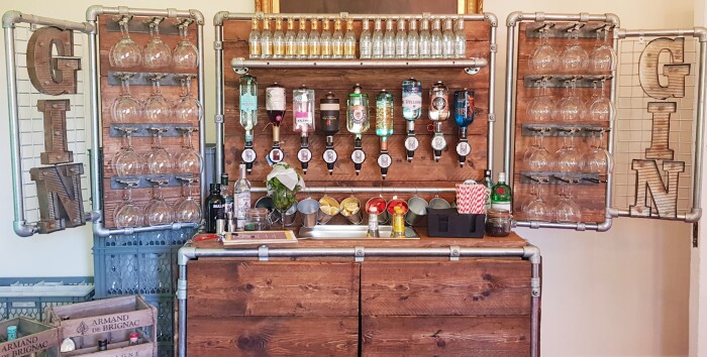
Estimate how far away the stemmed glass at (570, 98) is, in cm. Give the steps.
Opposite edges: (572, 79), (572, 123)
Physical size ~ 20.4 cm
Size in the image = 123 - 79 = 44 px
Focal length ~ 630 px
Depth = focal length * physical size / size in the image = 630 * 20.4 / 44 = 292.1 cm
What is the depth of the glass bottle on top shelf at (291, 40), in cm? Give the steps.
Opposite edges: (290, 17), (290, 58)
Physical size ~ 18.6 cm
Size in the image = 58 - 17 = 41 px
Depth = focal length * physical size / size in the image = 630 * 18.6 / 41 = 285.8 cm
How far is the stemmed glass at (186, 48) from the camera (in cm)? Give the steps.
Opposite edges: (186, 20), (186, 70)
Physical size ~ 22.9 cm
Size in the image = 70 - 20 = 50 px
Depth = focal length * physical size / size in the image = 630 * 22.9 / 50 = 288.5 cm
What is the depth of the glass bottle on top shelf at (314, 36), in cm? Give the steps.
Opposite edges: (314, 18), (314, 58)
Physical size ~ 18.4 cm
Size in the image = 58 - 18 = 40 px
Depth = focal length * physical size / size in the image = 630 * 18.4 / 40 = 289.8 cm
